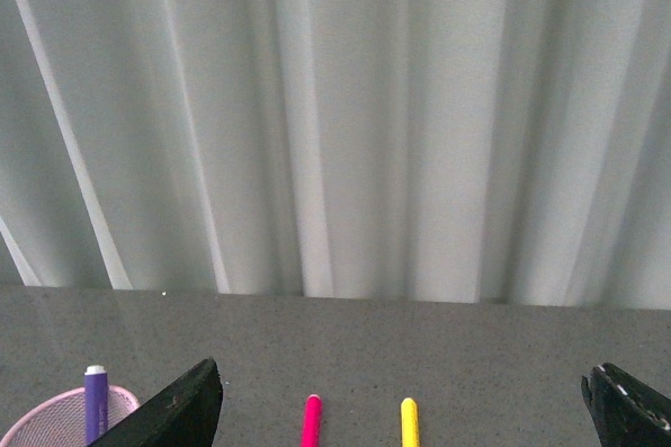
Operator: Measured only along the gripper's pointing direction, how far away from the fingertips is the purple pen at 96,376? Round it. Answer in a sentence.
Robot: The approach depth from the fingertips to the purple pen at 96,376 is about 0.18 metres.
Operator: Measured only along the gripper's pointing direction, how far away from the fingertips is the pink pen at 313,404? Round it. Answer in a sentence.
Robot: The approach depth from the fingertips to the pink pen at 313,404 is about 0.26 metres.
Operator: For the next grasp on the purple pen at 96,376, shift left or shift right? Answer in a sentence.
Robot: Measured against the claw, the purple pen at 96,376 lies left.
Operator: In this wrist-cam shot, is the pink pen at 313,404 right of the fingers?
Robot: Nope.
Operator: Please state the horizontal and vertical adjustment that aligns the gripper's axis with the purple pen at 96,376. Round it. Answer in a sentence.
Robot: The alignment correction needed for the purple pen at 96,376 in gripper coordinates is 0.21 metres left and 0.16 metres down.
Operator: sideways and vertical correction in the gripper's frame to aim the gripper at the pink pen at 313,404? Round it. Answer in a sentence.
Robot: In the end effector's frame, pointing the fingers straight at the pink pen at 313,404 calls for a shift of 0.06 metres left and 0.28 metres down.
